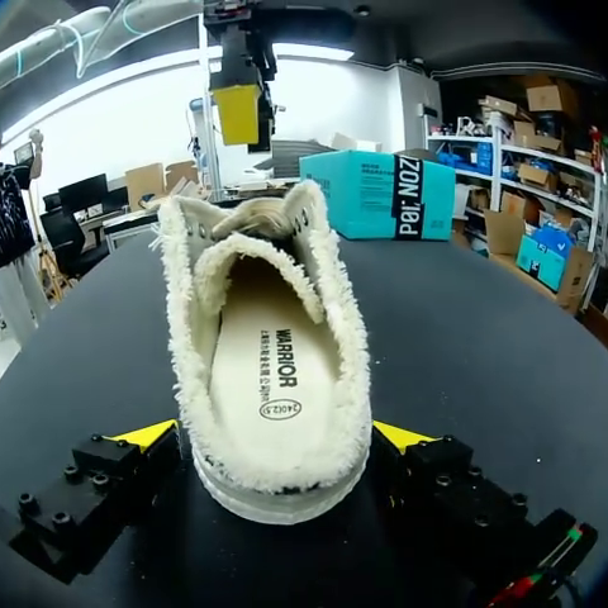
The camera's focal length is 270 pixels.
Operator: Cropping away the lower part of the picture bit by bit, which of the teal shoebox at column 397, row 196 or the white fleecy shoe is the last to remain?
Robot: the teal shoebox
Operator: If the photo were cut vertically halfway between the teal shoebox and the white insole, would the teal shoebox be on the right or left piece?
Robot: right
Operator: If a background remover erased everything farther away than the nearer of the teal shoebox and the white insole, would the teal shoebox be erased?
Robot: yes
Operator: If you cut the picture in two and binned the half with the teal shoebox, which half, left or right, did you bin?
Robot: right
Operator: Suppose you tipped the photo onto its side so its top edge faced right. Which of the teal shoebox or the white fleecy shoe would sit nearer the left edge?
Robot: the white fleecy shoe
